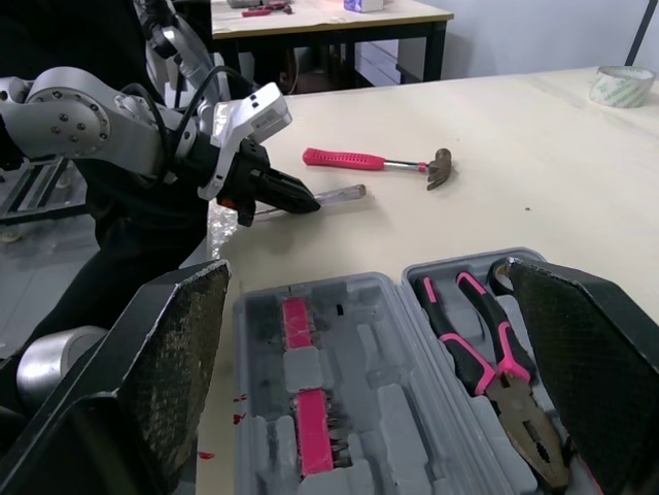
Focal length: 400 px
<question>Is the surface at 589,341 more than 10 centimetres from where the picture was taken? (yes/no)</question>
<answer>No.</answer>
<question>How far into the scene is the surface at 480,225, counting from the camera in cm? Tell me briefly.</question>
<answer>Estimated at 38.3 centimetres.</answer>
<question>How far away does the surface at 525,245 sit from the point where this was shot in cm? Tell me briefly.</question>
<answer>Close to 35.5 centimetres.</answer>
